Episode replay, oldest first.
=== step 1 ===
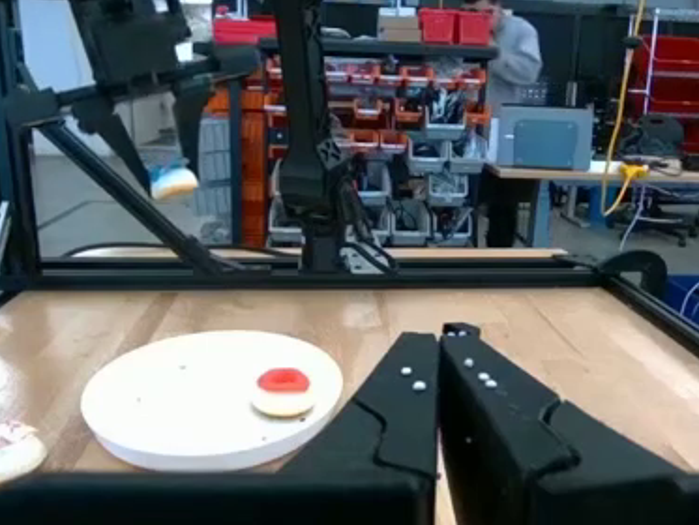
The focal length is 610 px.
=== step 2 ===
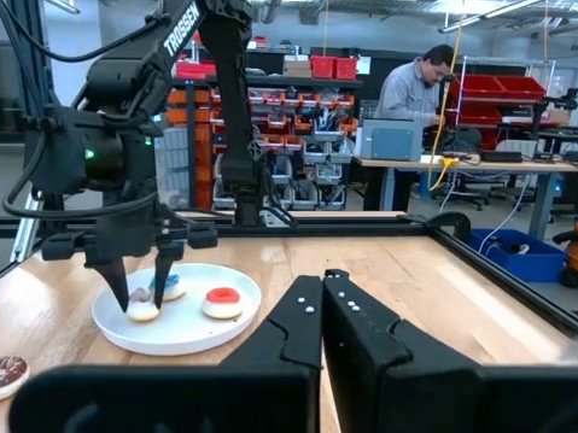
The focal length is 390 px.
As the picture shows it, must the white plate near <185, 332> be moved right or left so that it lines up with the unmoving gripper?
right
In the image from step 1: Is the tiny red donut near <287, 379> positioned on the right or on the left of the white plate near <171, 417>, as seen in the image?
right
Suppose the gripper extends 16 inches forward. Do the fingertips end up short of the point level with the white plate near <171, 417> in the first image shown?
no
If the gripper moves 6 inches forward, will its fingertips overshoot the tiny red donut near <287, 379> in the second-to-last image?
no
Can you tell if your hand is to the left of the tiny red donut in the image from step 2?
no
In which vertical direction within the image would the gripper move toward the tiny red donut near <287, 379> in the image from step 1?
down
